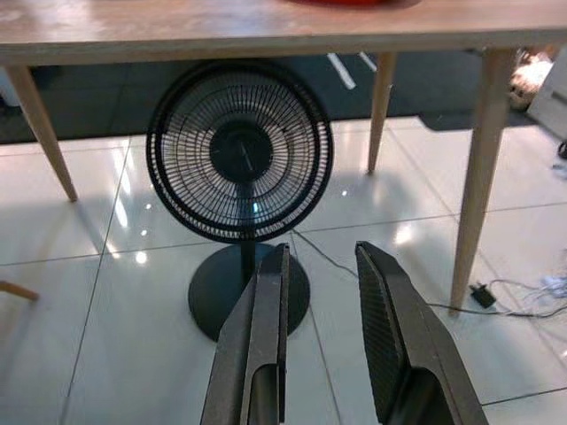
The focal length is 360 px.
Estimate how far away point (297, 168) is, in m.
0.619
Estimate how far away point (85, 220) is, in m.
1.088
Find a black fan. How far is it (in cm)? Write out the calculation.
Position in the image: (239, 148)
Edges: (148, 130), (285, 231)
Apparent size = sqrt((285 - 148)^2 + (231 - 130)^2) = 170 px
Actual size: about 27.8 cm
Depth = focal length * actual size / apparent size = 360 * 27.8 / 170 = 58.9 cm
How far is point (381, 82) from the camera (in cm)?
108.9
